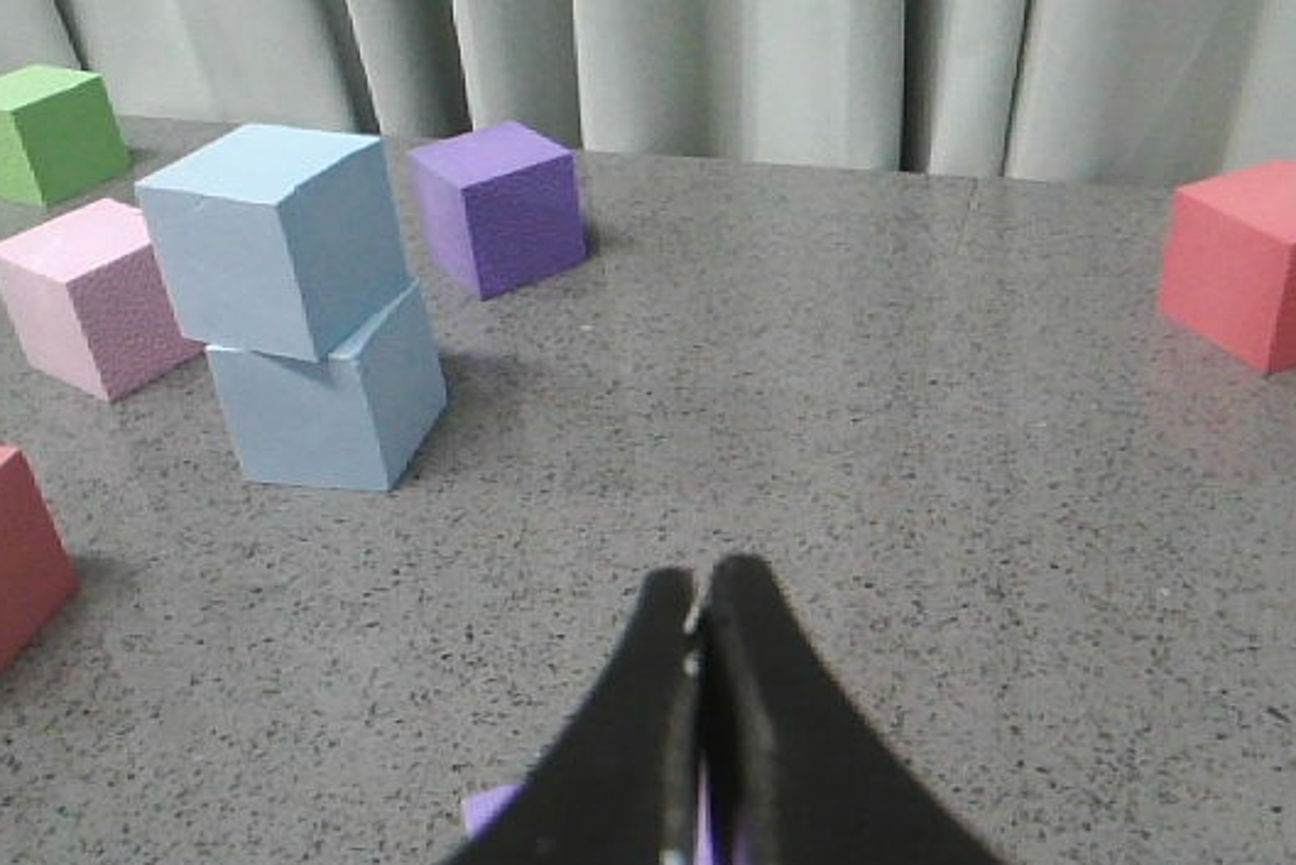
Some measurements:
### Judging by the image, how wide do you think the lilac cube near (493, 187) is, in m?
~0.080 m

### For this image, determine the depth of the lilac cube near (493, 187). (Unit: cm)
~56.0 cm

